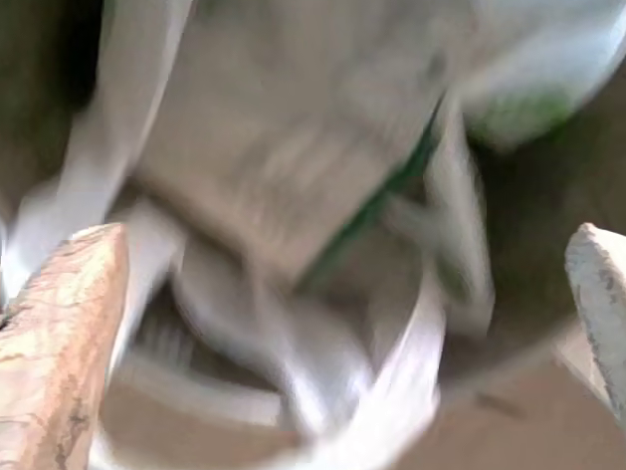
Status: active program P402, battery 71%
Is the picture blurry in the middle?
Yes, the middle of the picture is blurry.
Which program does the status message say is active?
P402
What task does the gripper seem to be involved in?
Handling items in a bin
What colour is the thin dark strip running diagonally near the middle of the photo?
The thin strip is dark green.
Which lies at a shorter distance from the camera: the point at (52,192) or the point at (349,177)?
The point at (52,192)
